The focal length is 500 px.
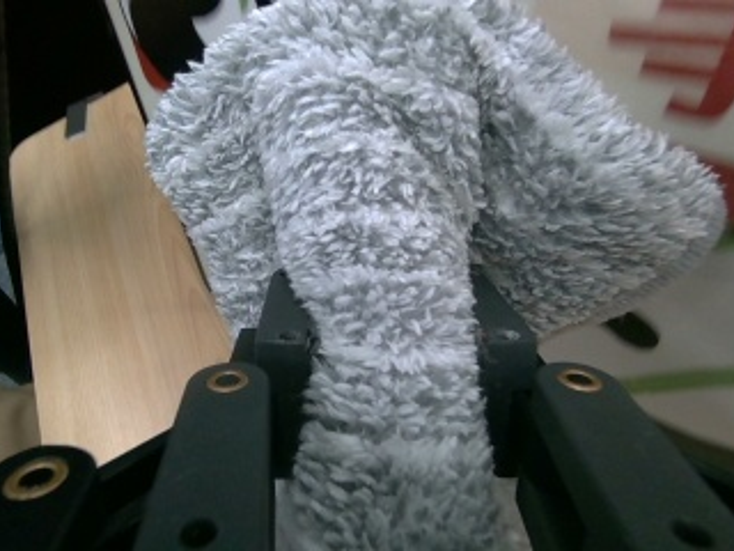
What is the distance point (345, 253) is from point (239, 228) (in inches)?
1.25

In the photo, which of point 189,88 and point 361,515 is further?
point 189,88

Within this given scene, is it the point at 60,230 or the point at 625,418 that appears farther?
the point at 60,230

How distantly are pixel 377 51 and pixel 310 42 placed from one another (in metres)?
0.01

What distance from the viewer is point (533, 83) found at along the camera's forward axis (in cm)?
8.6

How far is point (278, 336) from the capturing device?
0.08 m

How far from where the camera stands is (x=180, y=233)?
365mm

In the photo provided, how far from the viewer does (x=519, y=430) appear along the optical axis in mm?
81

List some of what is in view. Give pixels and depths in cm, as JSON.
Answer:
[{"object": "grey cloth", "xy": [400, 230], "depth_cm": 8.1}]

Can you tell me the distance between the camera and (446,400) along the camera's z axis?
76 mm

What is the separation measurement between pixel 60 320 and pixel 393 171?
356 millimetres

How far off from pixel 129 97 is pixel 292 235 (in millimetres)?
460

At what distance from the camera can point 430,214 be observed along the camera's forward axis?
8.4cm

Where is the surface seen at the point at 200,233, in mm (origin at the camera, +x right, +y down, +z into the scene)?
(-36, -9, 105)

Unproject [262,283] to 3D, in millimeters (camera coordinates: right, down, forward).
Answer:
(-23, 2, 106)

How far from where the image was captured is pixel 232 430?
6.2 cm

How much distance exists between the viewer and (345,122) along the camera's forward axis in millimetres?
84

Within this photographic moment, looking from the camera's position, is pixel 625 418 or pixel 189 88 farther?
pixel 189 88
